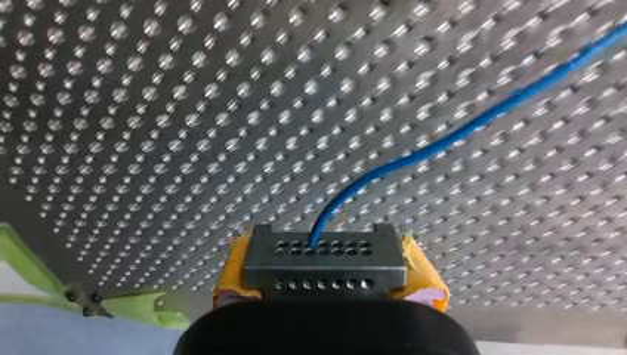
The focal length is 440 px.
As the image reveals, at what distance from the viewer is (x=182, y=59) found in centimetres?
24.7

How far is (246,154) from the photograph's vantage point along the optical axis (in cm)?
29.0

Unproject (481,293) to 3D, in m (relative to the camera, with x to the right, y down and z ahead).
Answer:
(0.133, 0.083, 0.358)

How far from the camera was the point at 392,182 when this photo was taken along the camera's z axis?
0.287 meters

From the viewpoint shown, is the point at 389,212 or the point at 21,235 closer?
the point at 389,212

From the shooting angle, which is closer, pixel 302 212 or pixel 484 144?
pixel 484 144

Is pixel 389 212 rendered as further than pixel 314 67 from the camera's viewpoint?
Yes

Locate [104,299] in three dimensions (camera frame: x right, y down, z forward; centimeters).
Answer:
(-22.0, 11.4, 46.7)

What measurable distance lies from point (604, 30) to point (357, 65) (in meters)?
0.113

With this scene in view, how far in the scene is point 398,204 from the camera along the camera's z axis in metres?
0.301

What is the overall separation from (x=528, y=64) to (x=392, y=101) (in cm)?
6.8

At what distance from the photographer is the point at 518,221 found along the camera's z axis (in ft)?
0.962

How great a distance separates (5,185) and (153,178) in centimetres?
13.3

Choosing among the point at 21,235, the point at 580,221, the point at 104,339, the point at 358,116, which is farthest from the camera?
the point at 104,339

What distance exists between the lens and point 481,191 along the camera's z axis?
0.281 m

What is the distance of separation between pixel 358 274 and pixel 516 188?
0.202 meters

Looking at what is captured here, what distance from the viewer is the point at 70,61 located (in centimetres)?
25.9

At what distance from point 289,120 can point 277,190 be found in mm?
63

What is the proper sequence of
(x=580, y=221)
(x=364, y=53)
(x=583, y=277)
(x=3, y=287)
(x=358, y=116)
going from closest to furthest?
(x=364, y=53) < (x=358, y=116) < (x=580, y=221) < (x=583, y=277) < (x=3, y=287)

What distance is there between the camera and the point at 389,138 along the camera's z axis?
0.859 ft

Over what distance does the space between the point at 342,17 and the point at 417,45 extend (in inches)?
1.56

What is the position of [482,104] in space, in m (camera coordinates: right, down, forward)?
(0.089, -0.046, 0.237)

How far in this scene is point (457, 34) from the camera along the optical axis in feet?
0.700
